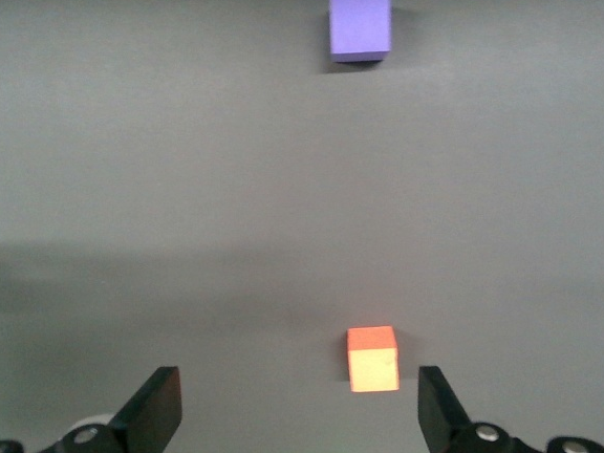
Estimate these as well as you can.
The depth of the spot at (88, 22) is 20.3 inches.
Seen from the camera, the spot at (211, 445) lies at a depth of 25.3 inches.
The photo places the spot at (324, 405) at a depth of 24.0 inches.
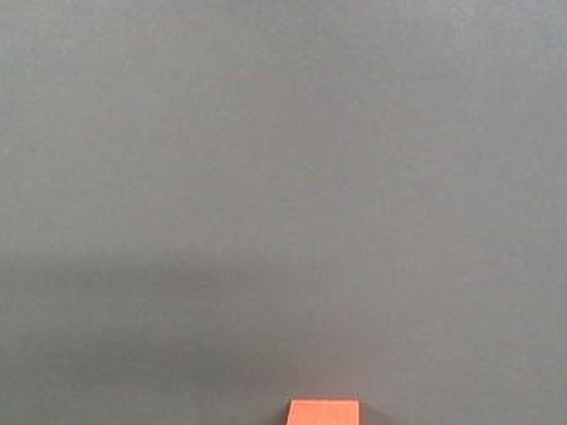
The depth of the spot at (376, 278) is 21.8 inches.
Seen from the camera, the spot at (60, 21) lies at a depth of 21.3 inches.
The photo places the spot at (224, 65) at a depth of 21.0 inches.
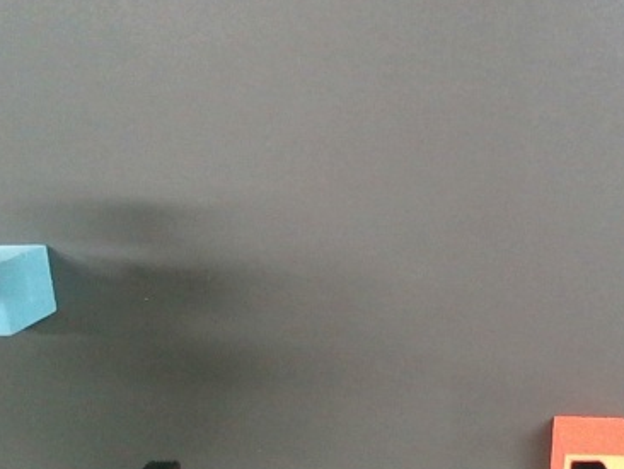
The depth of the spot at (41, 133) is 22.5 inches.
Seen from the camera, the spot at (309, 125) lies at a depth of 20.7 inches.
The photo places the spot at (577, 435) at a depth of 20.1 inches.
